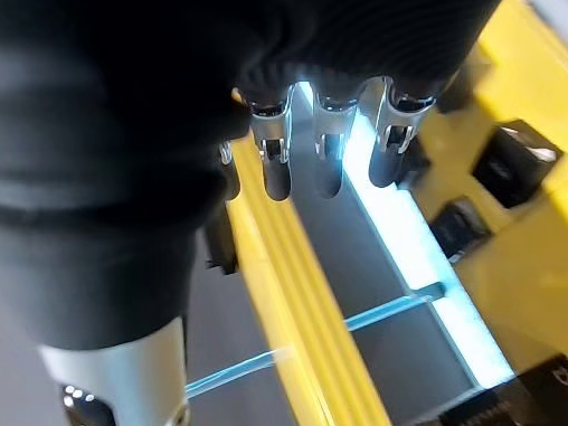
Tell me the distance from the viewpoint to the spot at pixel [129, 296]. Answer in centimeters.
6.6
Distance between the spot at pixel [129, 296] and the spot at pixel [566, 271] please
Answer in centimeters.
58.6
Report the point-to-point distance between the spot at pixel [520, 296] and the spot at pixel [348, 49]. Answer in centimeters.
62.7
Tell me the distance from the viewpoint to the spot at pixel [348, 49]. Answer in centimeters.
6.1
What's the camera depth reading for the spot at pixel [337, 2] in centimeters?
5.3
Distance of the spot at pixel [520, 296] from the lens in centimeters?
53.0
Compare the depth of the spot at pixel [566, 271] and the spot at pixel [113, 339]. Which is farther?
spot at pixel [566, 271]
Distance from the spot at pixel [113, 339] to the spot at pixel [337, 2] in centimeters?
7.6
